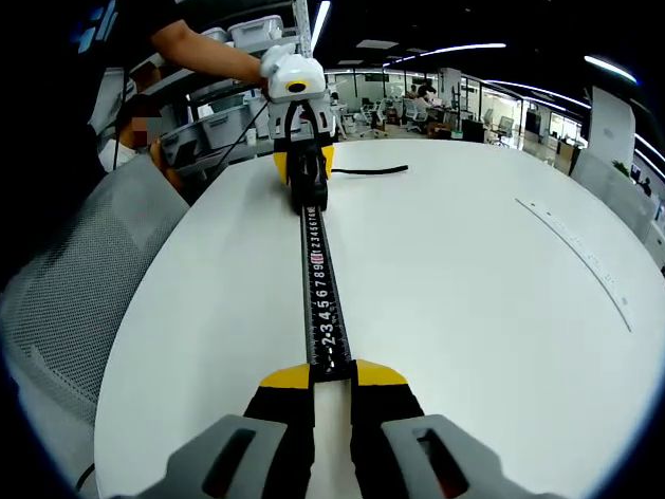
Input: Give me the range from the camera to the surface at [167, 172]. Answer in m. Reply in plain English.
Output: From the lens, the surface at [167, 172] is about 0.916 m away.
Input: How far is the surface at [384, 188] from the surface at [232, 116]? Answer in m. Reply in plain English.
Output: The direct distance between the surface at [384, 188] and the surface at [232, 116] works out to 1.201 m.
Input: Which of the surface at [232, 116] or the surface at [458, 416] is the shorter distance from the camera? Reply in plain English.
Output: Comparing the surface at [232, 116] and the surface at [458, 416], the smaller distance from the camera belongs to the surface at [458, 416].
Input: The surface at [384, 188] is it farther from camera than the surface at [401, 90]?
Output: No.
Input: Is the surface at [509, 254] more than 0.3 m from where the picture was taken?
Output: No.
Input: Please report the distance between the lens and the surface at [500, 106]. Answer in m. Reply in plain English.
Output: In this image, the depth of the surface at [500, 106] is roughly 3.529 m.
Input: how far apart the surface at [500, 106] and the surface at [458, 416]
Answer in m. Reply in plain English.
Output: The estimated distance from the surface at [458, 416] to the surface at [500, 106] is 6.557 m.
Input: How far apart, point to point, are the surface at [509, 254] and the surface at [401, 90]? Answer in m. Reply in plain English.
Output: The surface at [401, 90] lies at a distance from the surface at [509, 254] of about 6.268 m.
